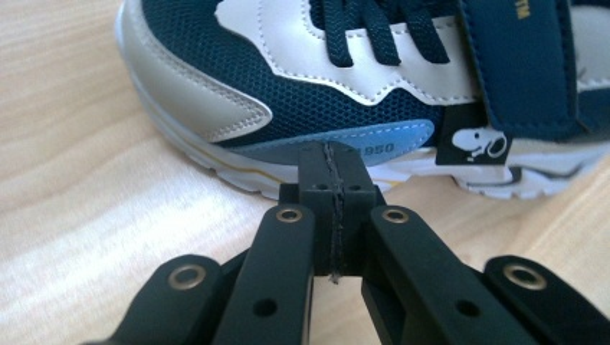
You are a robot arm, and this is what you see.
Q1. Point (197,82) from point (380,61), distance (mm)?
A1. 64 mm

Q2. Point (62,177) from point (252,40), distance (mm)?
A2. 91 mm

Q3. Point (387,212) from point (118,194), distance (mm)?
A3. 105 mm

